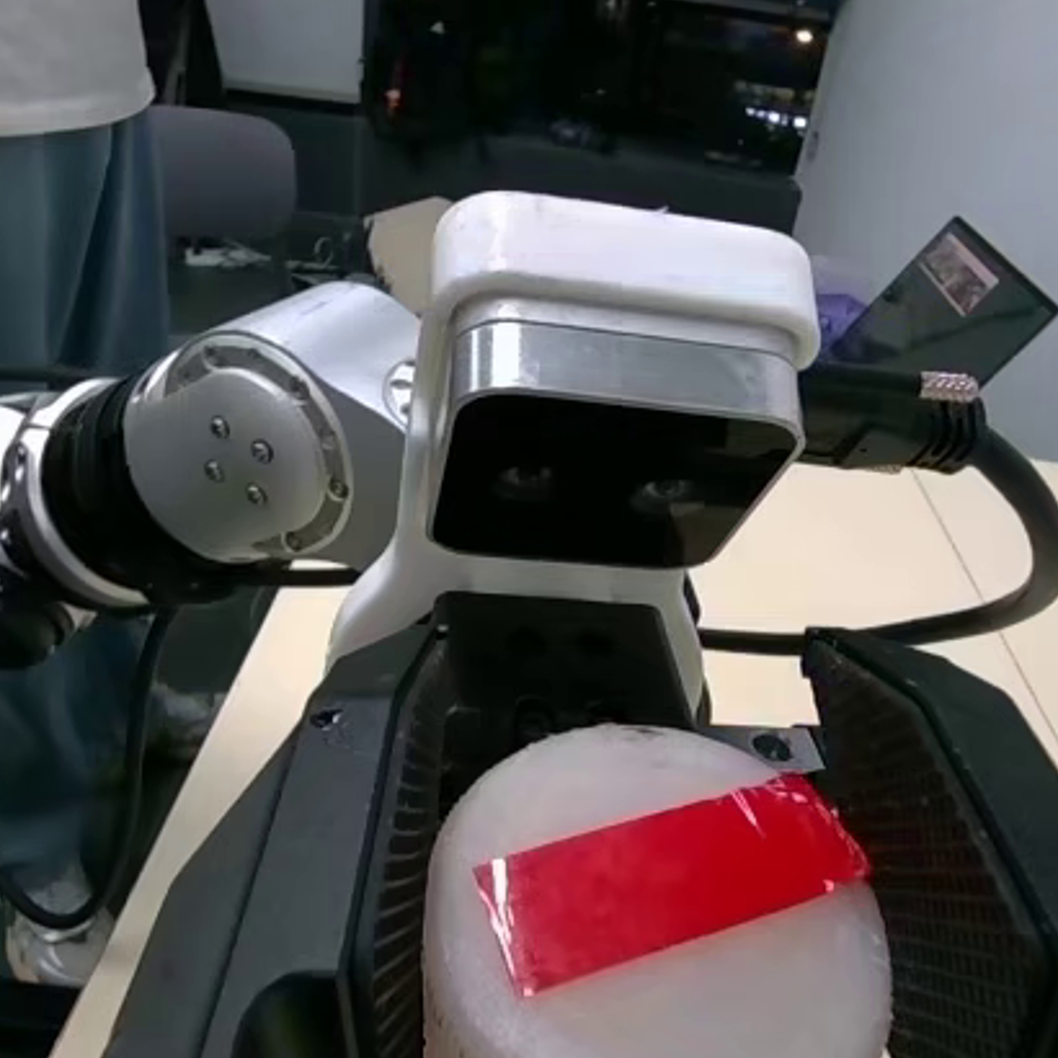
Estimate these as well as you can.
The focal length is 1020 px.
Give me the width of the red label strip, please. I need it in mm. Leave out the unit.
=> 10
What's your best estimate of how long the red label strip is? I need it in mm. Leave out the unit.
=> 29
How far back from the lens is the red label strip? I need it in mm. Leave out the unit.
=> 79
